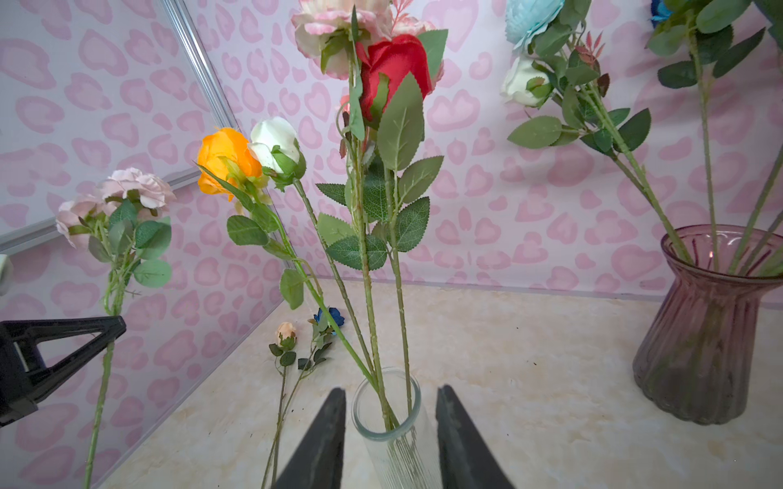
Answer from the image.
If the robot was trying to centre the orange rose near 226,143, did its aim overshoot to the left?
[1] no
[2] yes
Answer: 1
If the blue rose near 523,19 is dragged toward the orange rose near 226,143, which side of the blue rose near 523,19 trails, left or right?
[1] left
[2] right
Answer: 2
If the blue rose near 523,19 were removed, would the number of items to the right of the gripper, from the camera's view, go down?
[1] no
[2] yes
Answer: 2
